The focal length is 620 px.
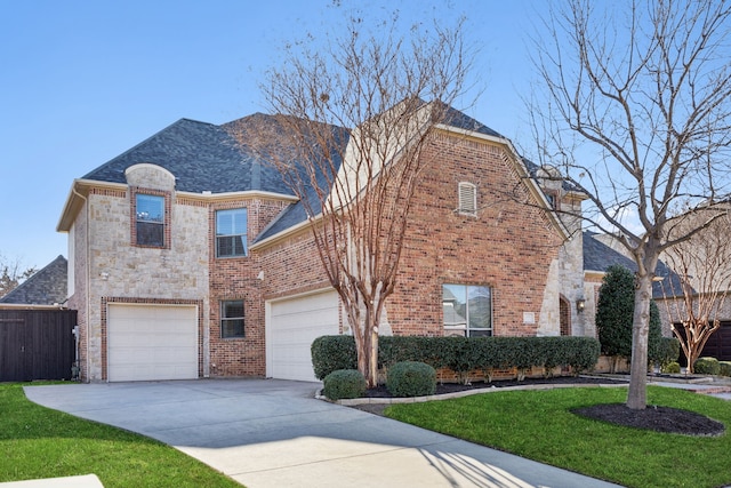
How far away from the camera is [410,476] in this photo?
6543 mm

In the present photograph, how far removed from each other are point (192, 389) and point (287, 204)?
7.41m

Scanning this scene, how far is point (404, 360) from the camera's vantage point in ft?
42.7

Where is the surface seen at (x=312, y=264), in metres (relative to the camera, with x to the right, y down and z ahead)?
(-1.33, 0.51, 15.49)

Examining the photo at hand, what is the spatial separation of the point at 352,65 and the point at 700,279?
1467 cm

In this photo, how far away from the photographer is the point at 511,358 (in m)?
14.6

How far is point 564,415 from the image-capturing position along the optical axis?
9906 mm

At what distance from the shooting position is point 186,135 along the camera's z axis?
21.5 metres

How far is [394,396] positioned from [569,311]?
11488mm

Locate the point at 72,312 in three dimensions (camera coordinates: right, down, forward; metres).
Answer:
(-8.81, 2.06, 18.62)

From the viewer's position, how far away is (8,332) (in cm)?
1783

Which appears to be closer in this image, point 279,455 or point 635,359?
point 279,455

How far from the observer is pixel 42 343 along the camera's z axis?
59.7ft

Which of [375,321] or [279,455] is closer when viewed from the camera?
[279,455]

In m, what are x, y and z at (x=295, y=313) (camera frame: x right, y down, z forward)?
(-1.92, 1.91, 16.94)

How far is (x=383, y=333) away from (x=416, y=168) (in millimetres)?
3745

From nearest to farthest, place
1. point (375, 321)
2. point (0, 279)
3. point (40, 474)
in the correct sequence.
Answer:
point (40, 474)
point (375, 321)
point (0, 279)

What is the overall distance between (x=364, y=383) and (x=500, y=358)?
4424 mm

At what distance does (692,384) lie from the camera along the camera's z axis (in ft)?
52.1

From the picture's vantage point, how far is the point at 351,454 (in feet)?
24.1

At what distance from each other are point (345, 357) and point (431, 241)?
3.76 m

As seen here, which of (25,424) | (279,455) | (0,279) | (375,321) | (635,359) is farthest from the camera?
(0,279)

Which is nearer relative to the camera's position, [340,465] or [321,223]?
[340,465]
